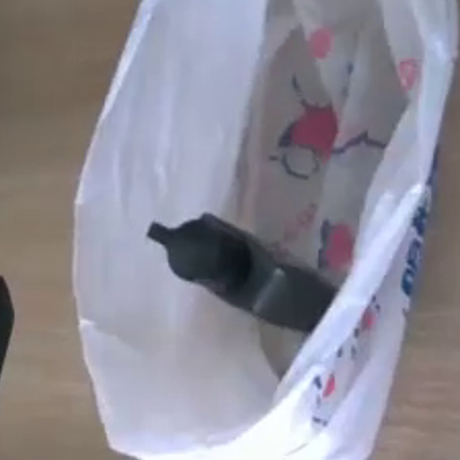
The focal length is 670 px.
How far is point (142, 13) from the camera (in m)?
0.373
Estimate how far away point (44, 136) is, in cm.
57.8
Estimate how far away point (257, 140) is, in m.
0.444
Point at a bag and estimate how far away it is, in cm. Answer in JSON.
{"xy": [267, 128], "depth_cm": 45.3}
